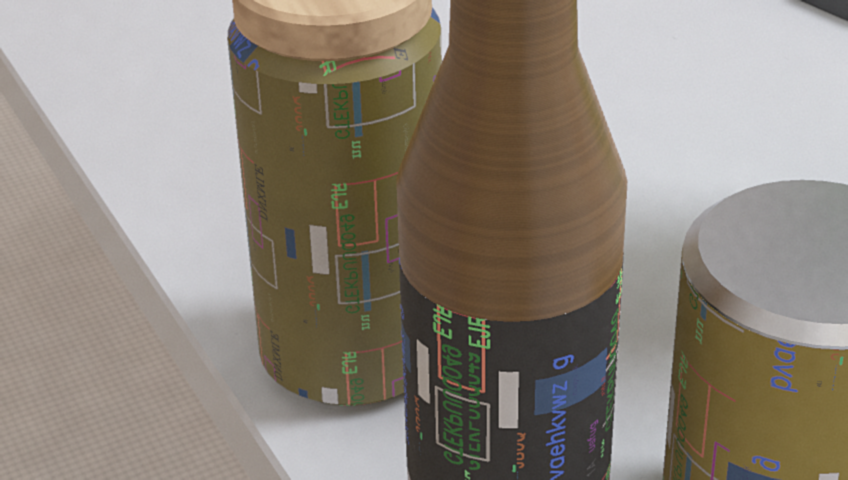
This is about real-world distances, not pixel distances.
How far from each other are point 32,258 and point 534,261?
1674mm

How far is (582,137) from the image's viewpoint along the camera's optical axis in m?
0.415

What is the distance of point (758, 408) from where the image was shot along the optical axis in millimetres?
453

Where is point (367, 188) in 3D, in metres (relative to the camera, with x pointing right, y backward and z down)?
(-0.017, -0.519, -0.016)

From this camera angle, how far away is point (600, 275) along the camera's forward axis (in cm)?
43.3

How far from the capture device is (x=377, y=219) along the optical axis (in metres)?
0.527

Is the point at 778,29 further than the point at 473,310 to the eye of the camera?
Yes

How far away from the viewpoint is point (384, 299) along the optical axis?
0.546 metres

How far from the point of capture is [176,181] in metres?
0.690

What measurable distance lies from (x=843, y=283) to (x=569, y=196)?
8.4cm

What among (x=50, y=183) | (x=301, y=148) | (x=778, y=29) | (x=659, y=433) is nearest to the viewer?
(x=301, y=148)

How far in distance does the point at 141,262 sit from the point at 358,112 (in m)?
0.176

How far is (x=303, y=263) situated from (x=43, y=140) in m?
0.250

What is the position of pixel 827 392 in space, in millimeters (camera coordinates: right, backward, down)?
(105, -442, 40)

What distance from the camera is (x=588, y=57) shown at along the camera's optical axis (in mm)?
764

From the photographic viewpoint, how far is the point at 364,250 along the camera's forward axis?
20.97 inches

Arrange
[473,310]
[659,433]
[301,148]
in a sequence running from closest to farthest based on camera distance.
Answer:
[473,310]
[301,148]
[659,433]

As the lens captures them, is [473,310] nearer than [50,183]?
Yes

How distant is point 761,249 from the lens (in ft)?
1.511

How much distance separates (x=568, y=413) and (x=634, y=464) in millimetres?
106

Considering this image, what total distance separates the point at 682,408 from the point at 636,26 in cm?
34.0

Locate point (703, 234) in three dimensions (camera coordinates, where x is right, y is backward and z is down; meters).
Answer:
(0.077, -0.467, -0.002)
